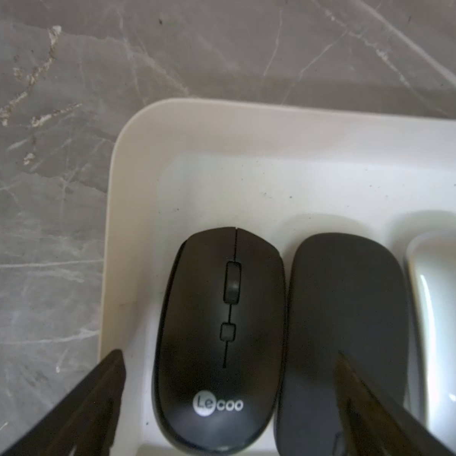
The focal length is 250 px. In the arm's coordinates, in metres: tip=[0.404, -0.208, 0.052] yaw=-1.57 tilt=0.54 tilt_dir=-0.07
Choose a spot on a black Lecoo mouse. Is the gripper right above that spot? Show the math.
Black Lecoo mouse: at (218, 335)
Spot straight below the gripper: (223, 352)
Gap right in the picture ≈ -0.002 m
Gap up in the picture ≈ 0.006 m
Picture right, in the arm's axes = (cos(yaw), sin(yaw)) = (cos(-1.57), sin(-1.57)) = (0.001, -1.000)
Picture up, in the arm's axes = (-sin(yaw), cos(yaw)) = (1.000, 0.001)
Move = gap right × picture right + gap up × picture up = -0.002 × (0.001, -1.000) + 0.006 × (1.000, 0.001) = (0.006, 0.002) m
New position = tip + move = (0.404, -0.208) + (0.006, 0.002) = (0.410, -0.206) m
Distance to move = √(0.006² + 0.002²) = 0.006 m
Lined up (within 0.02 m)? 0.006 < 0.02, so yes
